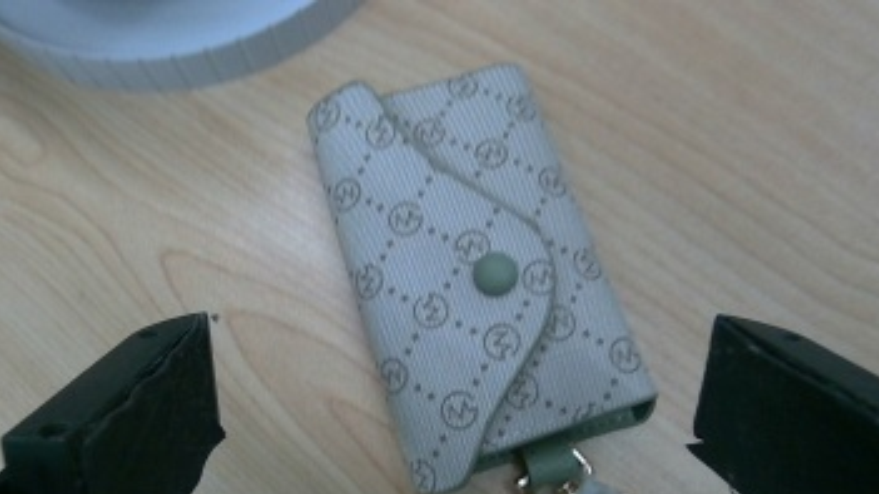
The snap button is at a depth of 129 mm.
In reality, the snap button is 10 mm wide.
